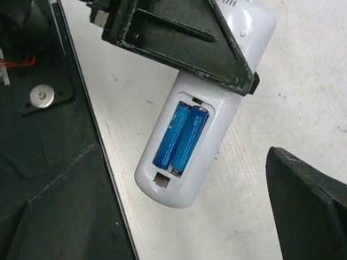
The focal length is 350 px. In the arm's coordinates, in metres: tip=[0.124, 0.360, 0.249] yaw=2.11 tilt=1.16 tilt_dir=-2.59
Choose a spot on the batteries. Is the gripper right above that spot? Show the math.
Batteries: pixel (181, 136)
Where the gripper would land: (186, 175)
Gap right in the image: about -0.003 m
Gap up in the image: about 0.024 m
Image right, in the arm's axes = (cos(yaw), sin(yaw)) = (cos(2.11), sin(2.11)) = (-0.513, 0.858)
Image up, in the arm's axes = (-sin(yaw), cos(yaw)) = (-0.858, -0.513)
Move = gap right * image right + gap up * image up = -0.003 * (-0.513, 0.858) + 0.024 * (-0.858, -0.513) = (-0.019, -0.015) m
New position = tip + move = (0.124, 0.360) + (-0.019, -0.015) = (0.105, 0.345) m
Distance to move = sqrt((-0.019)^2 + (-0.015)^2) = 0.024 m
Lined up (within 0.02 m)? 0.024 >= 0.02, so no
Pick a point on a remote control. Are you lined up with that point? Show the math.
Remote control: pixel (201, 112)
Where the gripper would land: (186, 175)
Gap right in the image: about 0.010 m
Gap up in the image: about 0.038 m
Image right, in the arm's axes = (cos(yaw), sin(yaw)) = (cos(2.11), sin(2.11)) = (-0.513, 0.858)
Image up, in the arm's axes = (-sin(yaw), cos(yaw)) = (-0.858, -0.513)
Move = gap right * image right + gap up * image up = 0.010 * (-0.513, 0.858) + 0.038 * (-0.858, -0.513) = (-0.038, -0.011) m
New position = tip + move = (0.124, 0.360) + (-0.038, -0.011) = (0.086, 0.349) m
Distance to move = sqrt((-0.038)^2 + (-0.011)^2) = 0.040 m
Lined up (within 0.02 m)? 0.040 >= 0.02, so no
